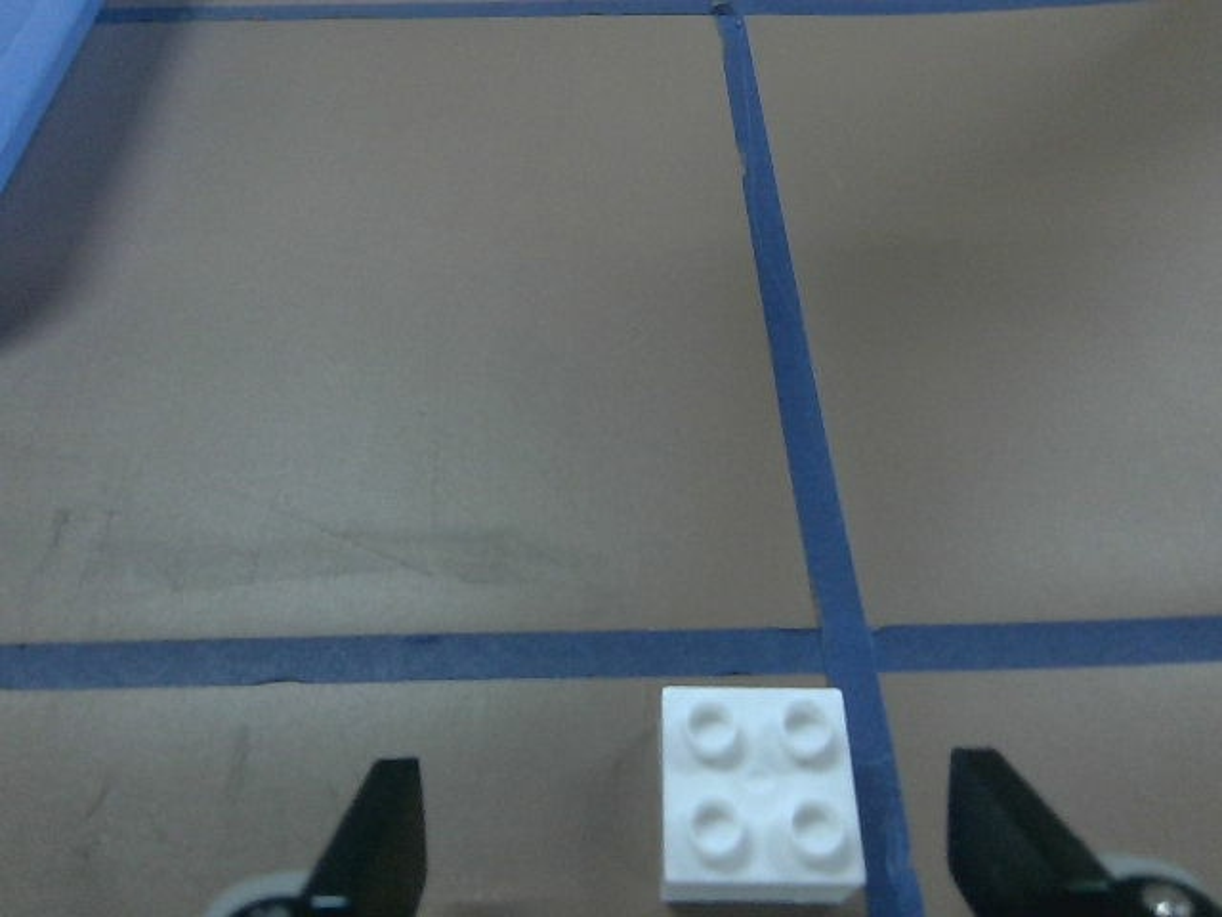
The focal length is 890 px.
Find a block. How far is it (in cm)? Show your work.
Pixel: (760, 826)
Edges: (663, 795), (854, 795)
Apparent size = 854 - 663 = 191 px
Actual size ≈ 3.2 cm
Distance = focal length × actual size / apparent size = 890 × 3.2 / 191 = 14.9 cm
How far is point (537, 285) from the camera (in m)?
0.243
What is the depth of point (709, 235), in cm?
25.5
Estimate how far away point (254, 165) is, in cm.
27.2
